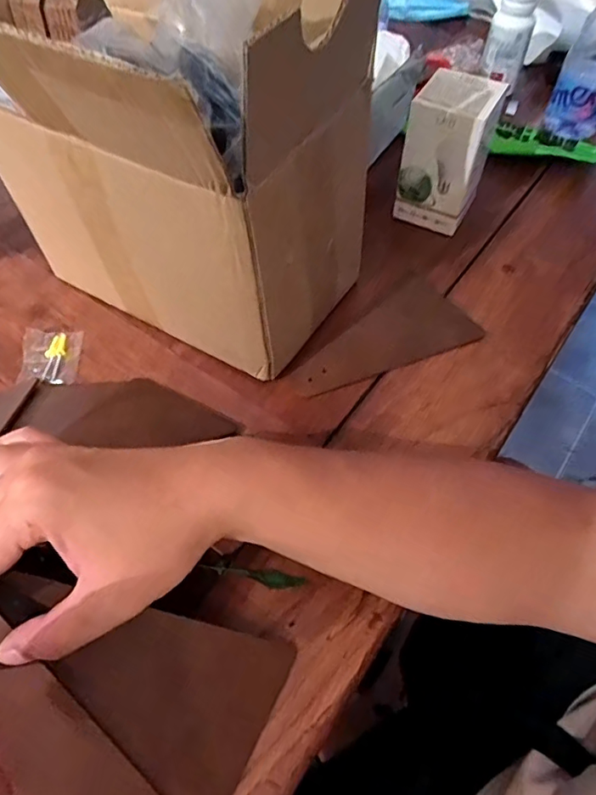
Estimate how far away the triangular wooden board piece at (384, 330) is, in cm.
45.7
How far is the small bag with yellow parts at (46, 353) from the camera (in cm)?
45.0
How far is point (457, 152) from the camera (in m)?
0.458
